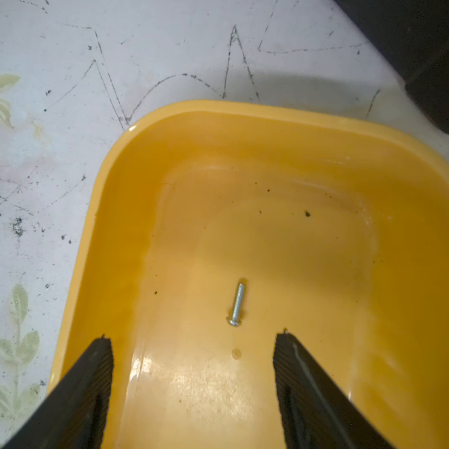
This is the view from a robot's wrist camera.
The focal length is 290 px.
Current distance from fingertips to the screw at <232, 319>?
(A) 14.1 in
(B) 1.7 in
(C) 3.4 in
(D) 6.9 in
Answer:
C
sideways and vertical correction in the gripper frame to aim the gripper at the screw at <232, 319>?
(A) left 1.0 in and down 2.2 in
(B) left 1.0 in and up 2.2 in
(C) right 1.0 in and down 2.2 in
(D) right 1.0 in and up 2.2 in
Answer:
C
